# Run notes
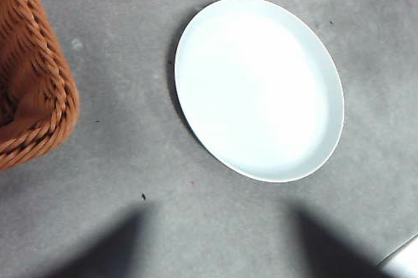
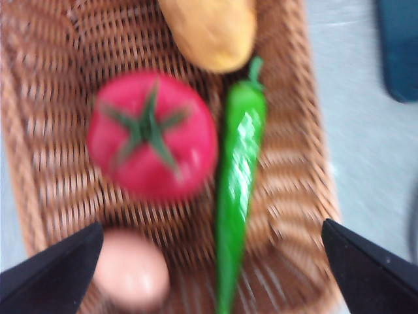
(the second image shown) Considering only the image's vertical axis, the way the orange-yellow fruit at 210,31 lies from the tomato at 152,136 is up.
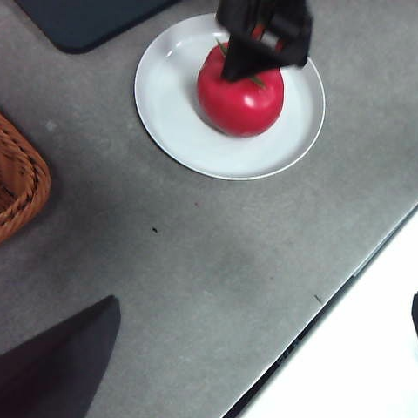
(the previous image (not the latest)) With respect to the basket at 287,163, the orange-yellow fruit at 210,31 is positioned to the left in the frame.
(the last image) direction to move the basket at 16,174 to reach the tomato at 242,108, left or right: right
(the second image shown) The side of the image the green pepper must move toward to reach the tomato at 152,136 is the left.
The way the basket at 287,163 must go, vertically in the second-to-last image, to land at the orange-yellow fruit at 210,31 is up.
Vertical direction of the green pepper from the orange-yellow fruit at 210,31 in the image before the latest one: down
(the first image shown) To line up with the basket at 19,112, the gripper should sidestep left.
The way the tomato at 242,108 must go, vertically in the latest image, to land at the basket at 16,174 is down.
